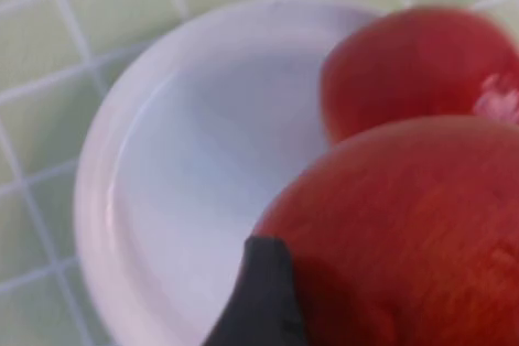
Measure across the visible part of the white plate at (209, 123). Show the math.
True size ~ 15.2 cm
Edge pixels: (97, 309), (294, 0)
Size in the image = sqrt((294 - 97)**2 + (309 - 0)**2) = 366 px
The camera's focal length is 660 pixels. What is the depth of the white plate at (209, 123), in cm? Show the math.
Distance from the camera = focal length * true size / size in the image = 660 * 15.2 / 366 = 27.4 cm
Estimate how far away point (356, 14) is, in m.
0.286
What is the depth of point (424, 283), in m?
0.093
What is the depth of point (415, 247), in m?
0.096
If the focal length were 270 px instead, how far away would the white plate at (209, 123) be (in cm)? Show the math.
Distance from the camera = focal length * true size / size in the image = 270 * 15.2 / 366 = 11.2 cm
